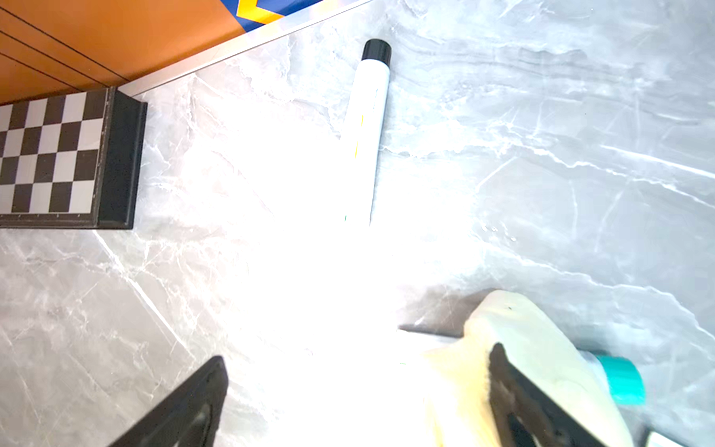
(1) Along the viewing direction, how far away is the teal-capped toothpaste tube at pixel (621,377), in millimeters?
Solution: 182
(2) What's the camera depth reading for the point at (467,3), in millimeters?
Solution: 260
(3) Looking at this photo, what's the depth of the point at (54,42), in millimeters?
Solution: 319
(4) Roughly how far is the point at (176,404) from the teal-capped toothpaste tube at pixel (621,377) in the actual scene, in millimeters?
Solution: 255
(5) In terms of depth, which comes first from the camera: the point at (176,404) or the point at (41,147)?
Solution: point at (176,404)
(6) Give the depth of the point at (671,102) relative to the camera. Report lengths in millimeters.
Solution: 211
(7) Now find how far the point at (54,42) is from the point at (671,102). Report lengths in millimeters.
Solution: 642
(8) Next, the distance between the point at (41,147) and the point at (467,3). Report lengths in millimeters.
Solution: 537
